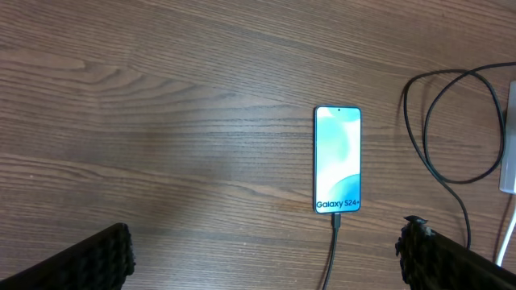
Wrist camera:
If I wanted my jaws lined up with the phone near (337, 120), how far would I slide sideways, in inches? 4.6 in to the right
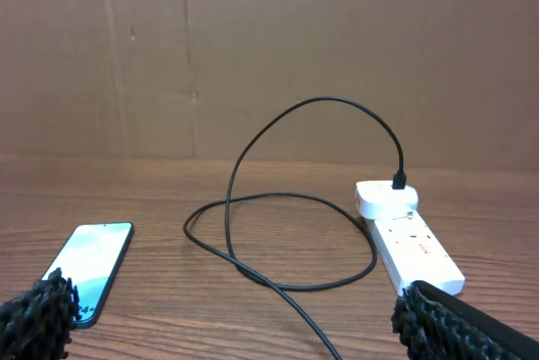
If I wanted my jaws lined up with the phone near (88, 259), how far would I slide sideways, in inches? 7.1 in to the left
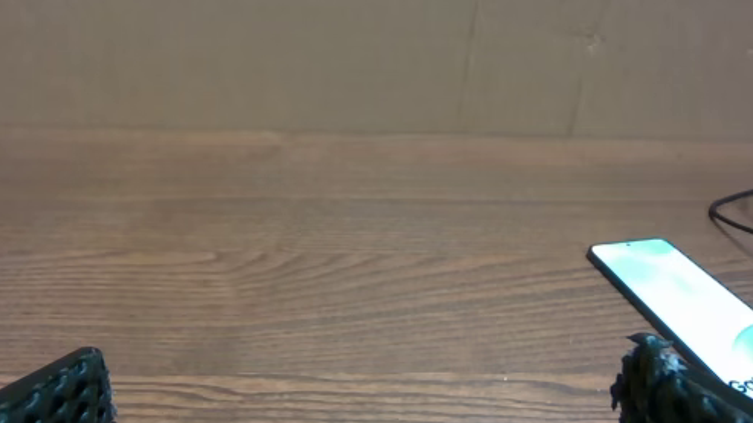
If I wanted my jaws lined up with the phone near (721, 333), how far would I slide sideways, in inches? 9.8 in to the right
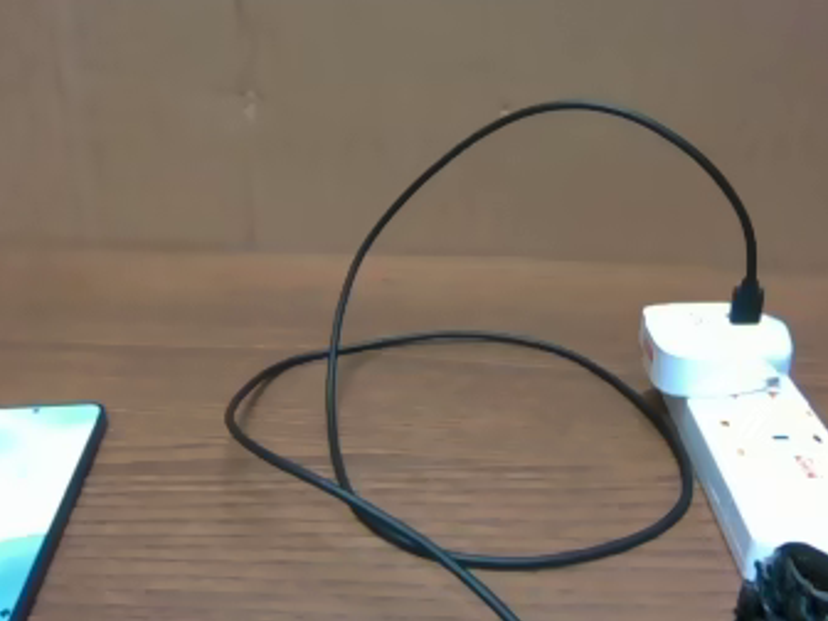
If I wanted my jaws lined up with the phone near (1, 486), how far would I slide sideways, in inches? 7.0 in to the left
